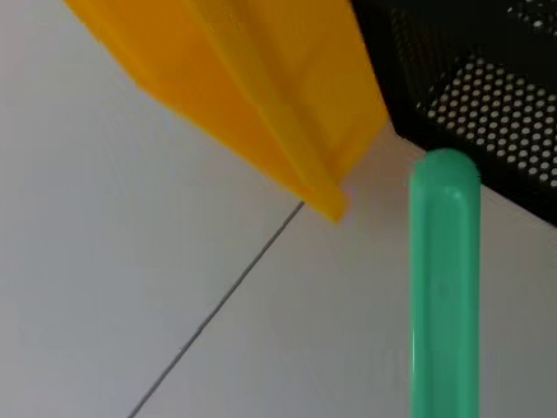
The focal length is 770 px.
What's nearer the camera in this picture, the spot at (260,410) or the spot at (112,224)? -> spot at (260,410)
Please tell me the depth of the spot at (516,42) as seen from the camera. I need it in mm. No need to be exact. -> 143
The spot at (100,88) and the spot at (516,42): distance in mm? No need to be exact. -> 380
Camera distance of the spot at (486,198) in mm? No need to be exact. -> 384
